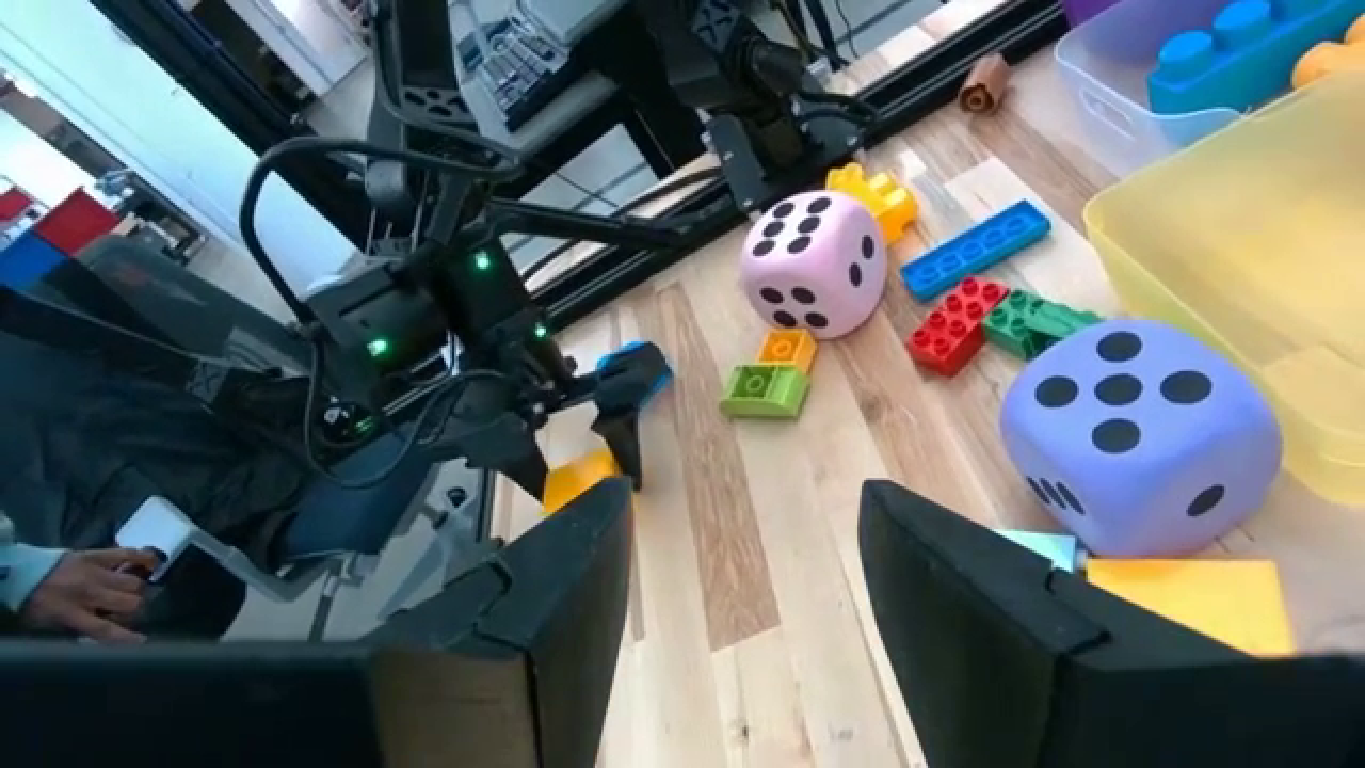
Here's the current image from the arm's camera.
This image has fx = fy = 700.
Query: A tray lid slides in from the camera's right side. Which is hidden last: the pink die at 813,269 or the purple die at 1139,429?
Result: the pink die
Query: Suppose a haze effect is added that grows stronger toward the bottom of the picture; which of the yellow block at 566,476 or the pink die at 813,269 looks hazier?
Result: the yellow block
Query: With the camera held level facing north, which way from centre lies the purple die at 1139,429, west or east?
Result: east
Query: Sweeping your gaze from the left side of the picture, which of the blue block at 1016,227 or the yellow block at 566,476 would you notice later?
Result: the blue block
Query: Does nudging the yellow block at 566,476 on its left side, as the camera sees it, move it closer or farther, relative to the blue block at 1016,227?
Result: closer
